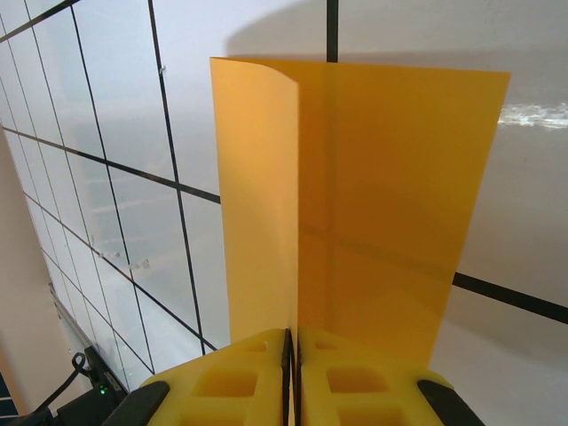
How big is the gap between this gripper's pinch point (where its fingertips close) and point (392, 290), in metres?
0.034

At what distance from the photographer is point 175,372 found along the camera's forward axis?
6.7 cm

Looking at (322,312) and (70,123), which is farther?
(70,123)

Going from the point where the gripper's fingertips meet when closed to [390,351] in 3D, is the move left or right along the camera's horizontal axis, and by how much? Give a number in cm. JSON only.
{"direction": "right", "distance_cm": 3.2}

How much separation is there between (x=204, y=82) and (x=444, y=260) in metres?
0.112

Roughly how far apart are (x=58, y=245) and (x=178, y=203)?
0.391 metres

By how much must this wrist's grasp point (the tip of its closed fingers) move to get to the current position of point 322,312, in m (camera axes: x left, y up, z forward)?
(-0.011, 0.002, 0.027)

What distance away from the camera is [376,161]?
0.309 ft

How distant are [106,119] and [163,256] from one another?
0.097 metres

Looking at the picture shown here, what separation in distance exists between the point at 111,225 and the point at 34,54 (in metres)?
0.166

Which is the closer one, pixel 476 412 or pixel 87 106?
pixel 476 412

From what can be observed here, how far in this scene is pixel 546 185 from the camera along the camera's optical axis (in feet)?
0.236

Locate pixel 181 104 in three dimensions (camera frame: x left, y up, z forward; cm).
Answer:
(4.7, 5.1, 15.9)

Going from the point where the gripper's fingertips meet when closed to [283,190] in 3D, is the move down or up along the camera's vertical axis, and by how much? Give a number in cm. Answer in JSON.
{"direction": "up", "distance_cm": 4.3}

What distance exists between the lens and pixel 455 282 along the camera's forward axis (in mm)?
92

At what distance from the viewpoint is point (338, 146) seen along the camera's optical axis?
0.327 ft

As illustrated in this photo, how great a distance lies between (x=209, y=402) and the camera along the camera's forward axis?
5.7 cm

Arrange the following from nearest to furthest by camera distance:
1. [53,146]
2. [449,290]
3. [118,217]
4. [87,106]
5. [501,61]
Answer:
[501,61], [449,290], [87,106], [118,217], [53,146]

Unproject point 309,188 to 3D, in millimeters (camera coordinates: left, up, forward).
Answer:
(-8, 9, 110)

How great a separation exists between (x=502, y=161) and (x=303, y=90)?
55 millimetres

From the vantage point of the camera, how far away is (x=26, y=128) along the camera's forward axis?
1.336ft

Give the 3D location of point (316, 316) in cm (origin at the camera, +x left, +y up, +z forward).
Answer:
(-1.1, -3.4, 12.1)

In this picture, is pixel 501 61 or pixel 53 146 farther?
pixel 53 146

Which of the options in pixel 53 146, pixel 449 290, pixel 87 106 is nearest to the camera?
pixel 449 290

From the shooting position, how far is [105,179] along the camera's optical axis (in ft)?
0.862

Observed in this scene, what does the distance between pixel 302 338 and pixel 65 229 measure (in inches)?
16.93

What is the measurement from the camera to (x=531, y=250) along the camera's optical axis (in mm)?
77
